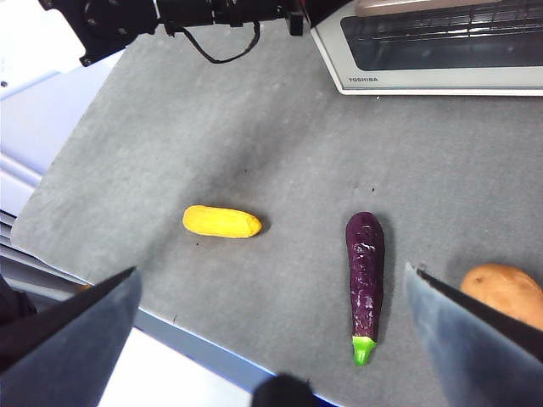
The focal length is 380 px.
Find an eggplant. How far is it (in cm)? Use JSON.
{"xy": [365, 235], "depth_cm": 43.4}
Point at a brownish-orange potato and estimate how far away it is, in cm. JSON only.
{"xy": [501, 286], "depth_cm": 33.8}
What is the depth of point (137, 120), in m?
0.823
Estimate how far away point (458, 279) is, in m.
0.408
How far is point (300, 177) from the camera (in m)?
0.563
